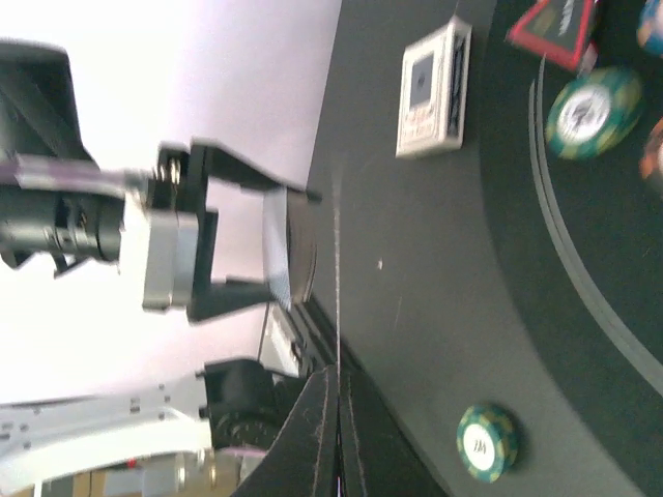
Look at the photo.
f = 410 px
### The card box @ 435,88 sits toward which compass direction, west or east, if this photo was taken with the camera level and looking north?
east

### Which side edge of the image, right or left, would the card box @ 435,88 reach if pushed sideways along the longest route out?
left

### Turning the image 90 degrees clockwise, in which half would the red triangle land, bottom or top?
bottom

